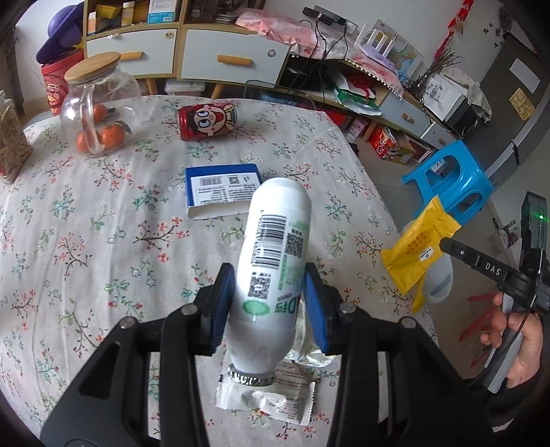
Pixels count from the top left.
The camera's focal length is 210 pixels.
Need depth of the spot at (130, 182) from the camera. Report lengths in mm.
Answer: 218
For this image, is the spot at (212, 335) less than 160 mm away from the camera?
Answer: yes
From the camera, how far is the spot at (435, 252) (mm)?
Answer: 210
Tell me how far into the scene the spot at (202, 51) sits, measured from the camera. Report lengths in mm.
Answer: 533
